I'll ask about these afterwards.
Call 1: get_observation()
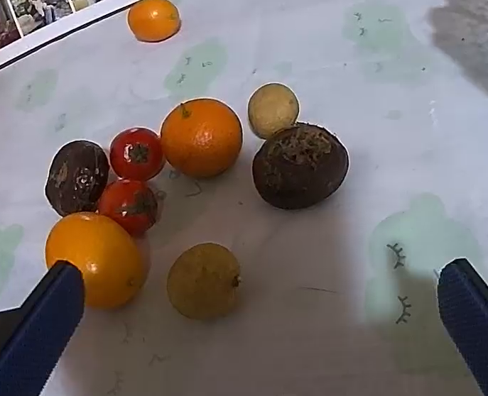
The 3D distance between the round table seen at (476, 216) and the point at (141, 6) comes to 28.5 cm.
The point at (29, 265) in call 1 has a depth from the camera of 20.1 cm.
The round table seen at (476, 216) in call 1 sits 15.3 cm from the camera.
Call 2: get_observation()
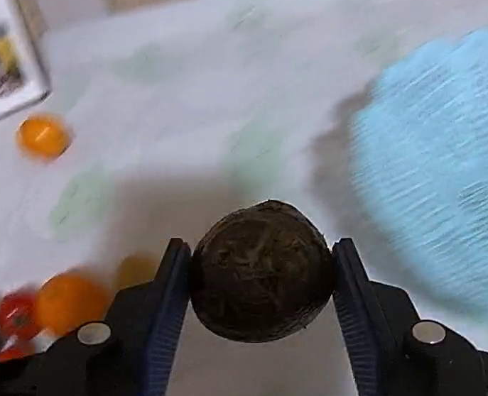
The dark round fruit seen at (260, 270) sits 10.7 cm from the camera.
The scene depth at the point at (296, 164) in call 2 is 27.3 cm.
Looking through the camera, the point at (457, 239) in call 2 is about 20.2 cm away.
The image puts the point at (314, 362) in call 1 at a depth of 13.8 cm.
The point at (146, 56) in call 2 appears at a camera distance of 41.5 cm.
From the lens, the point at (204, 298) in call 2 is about 11.2 cm away.
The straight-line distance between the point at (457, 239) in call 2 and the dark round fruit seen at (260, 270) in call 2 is 14.0 cm.
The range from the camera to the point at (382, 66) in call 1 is 23.1 cm.
